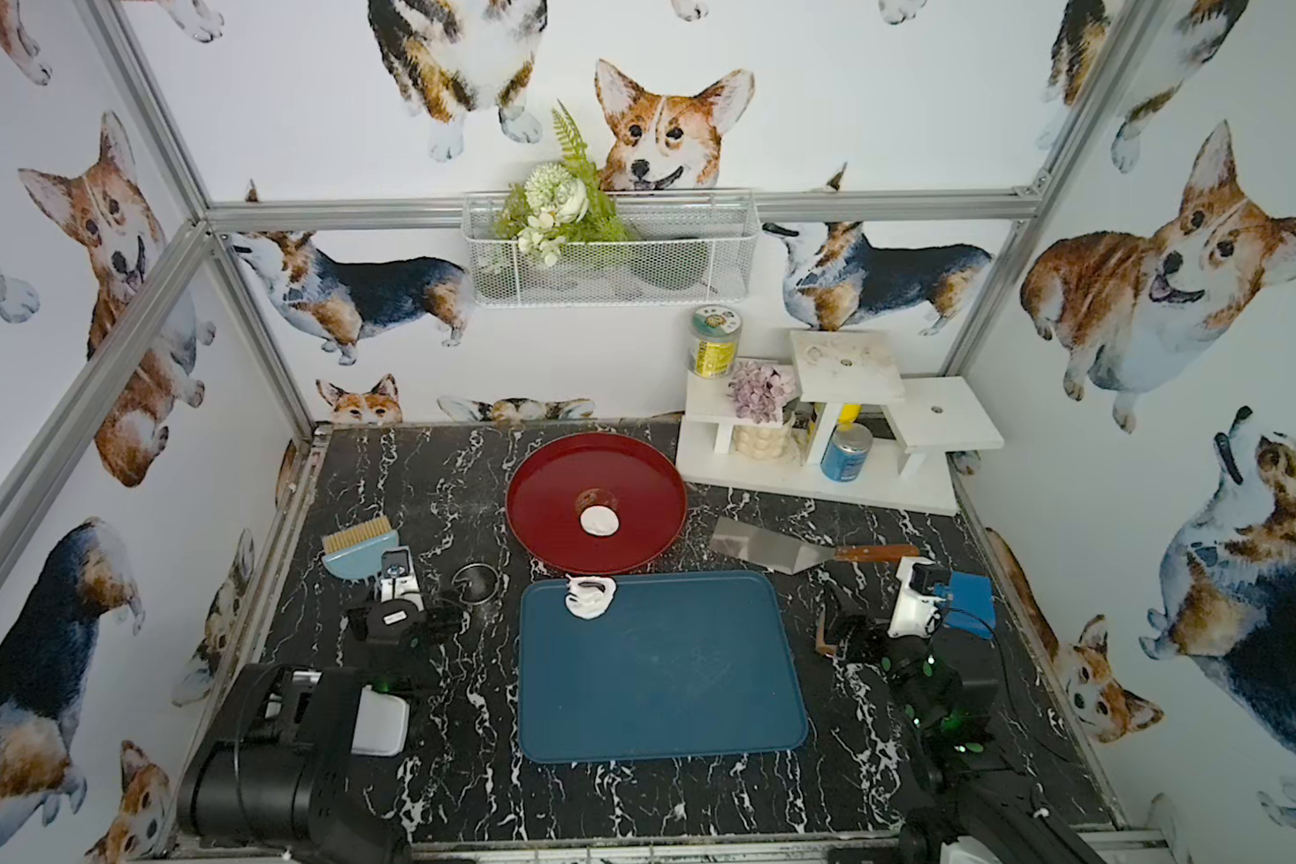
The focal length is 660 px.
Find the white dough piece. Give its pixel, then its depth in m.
(588, 597), 0.983 m
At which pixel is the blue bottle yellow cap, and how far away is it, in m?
(846, 452), 1.082 m
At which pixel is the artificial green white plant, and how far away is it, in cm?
(557, 202), 80.1 cm
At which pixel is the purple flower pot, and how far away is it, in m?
(765, 396), 0.966 m
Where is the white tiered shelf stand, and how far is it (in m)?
(842, 421), 1.082 m
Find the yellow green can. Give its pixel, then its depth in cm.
(714, 332), 103.2 cm
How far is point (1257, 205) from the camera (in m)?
0.68
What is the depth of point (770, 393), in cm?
97.7
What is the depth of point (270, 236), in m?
0.98
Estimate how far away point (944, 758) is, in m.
0.63
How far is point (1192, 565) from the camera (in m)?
0.75
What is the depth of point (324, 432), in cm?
125.2
